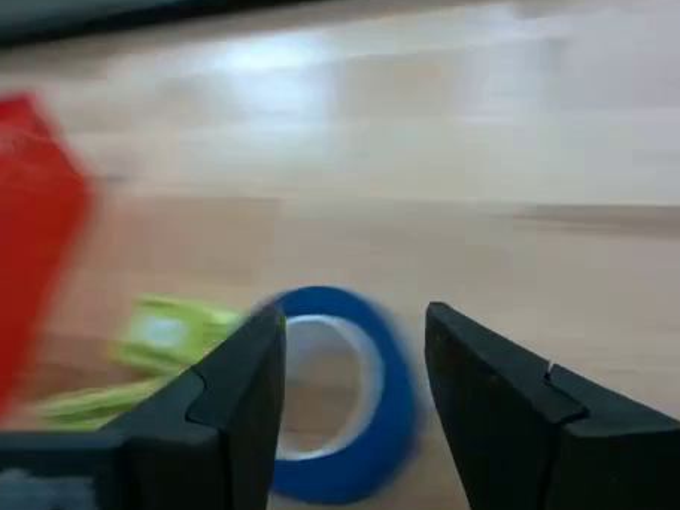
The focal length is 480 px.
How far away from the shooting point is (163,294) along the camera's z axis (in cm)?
20.5

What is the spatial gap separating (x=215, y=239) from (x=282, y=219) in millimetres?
32

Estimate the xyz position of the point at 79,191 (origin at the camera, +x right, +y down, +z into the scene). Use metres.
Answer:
(-0.134, -0.033, 0.243)

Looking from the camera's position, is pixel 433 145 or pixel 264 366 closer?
pixel 264 366

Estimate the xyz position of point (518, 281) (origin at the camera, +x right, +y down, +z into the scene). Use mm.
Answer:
(58, 8, 162)

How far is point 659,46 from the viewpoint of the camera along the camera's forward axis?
191 mm

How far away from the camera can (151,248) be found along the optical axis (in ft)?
0.723

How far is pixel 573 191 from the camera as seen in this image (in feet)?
0.563

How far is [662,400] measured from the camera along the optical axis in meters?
0.134

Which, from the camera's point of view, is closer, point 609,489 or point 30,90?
point 609,489

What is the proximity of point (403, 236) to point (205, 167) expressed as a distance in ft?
0.363

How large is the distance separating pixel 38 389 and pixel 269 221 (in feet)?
0.397

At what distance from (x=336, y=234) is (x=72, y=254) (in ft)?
0.454

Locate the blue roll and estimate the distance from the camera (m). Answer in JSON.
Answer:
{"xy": [330, 392], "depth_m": 0.162}

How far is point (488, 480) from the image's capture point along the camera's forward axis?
0.079m

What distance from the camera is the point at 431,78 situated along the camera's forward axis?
22.0 cm

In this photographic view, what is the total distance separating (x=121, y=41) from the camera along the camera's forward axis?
0.328m
